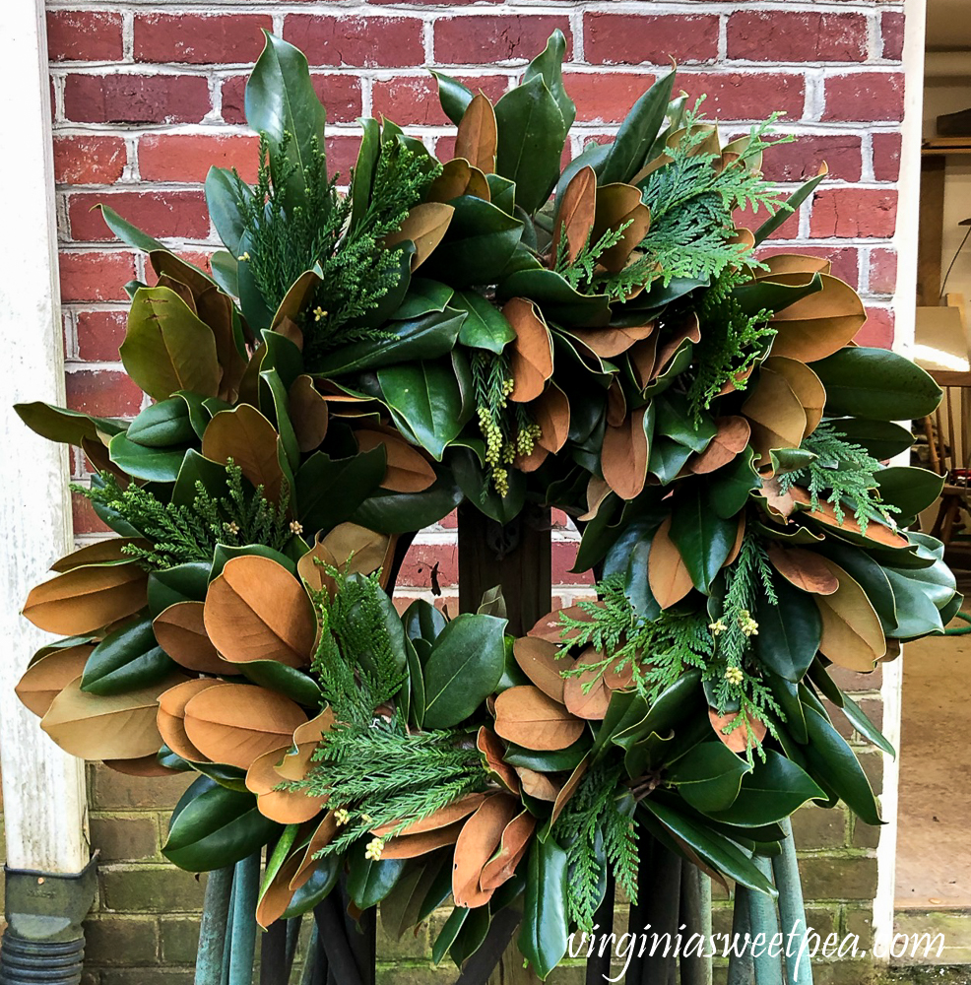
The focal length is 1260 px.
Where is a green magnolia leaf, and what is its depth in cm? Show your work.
Position in the image: (287, 112)
Endpoints: (273, 35), (298, 203)
Size in the image = sqrt((298 - 273)^2 + (203 - 35)^2) = 170 px
Physical size: about 17.1 cm
Depth = focal length * physical size / size in the image = 1260 * 17.1 / 170 = 126.7 cm
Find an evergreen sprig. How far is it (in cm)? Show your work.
Position in the image: (193, 520)
Endpoints: (71, 489), (290, 524)
Size in the image = sqrt((290 - 71)^2 + (524 - 489)^2) = 222 px
Physical size: about 21.5 cm
Depth = focal length * physical size / size in the image = 1260 * 21.5 / 222 = 122.0 cm
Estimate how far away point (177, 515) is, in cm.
120.8
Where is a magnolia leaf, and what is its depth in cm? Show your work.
Position in the image: (106, 722)
Endpoints: (40, 726), (155, 719)
Size in the image = sqrt((155 - 40)^2 + (726 - 719)^2) = 115 px
Physical size: about 11.2 cm
Depth = focal length * physical size / size in the image = 1260 * 11.2 / 115 = 122.7 cm
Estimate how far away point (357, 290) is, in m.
1.236
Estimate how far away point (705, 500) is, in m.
1.244
